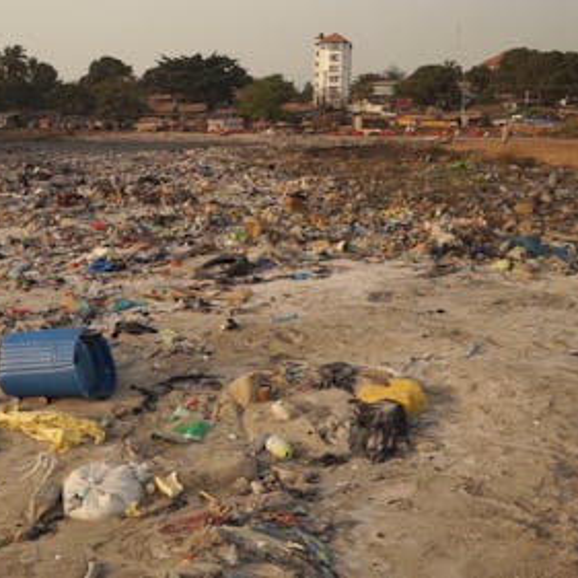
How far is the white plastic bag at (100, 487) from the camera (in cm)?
283.2
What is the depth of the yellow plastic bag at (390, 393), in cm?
363.7
